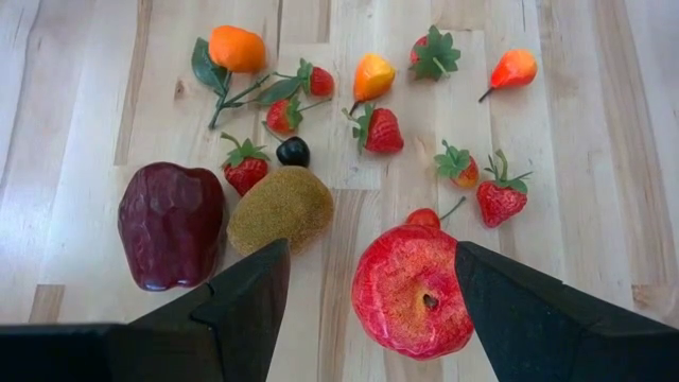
What's the lateral misalignment of the brown kiwi relative to the jaws? Round it. Say it as you would aloud.

left: five centimetres

I need the approach-axis distance from the fingertips to the big magenta-red fruit at (173, 203). Round it. Say it as you would aloud.

ten centimetres

Is the large red fruit at (406, 295) on the gripper's right or left side?

right

distance camera the large red fruit at (406, 295)
Round it. Say it as you would aloud.

eighteen centimetres

How far to the side of the end effector does the big magenta-red fruit at (173, 203) lie? Round it. Say it as you would aloud.

left: eleven centimetres

How far must I push the gripper forward so the fingertips line up with the brown kiwi? Round it. Say it as you would aloud.

ten centimetres

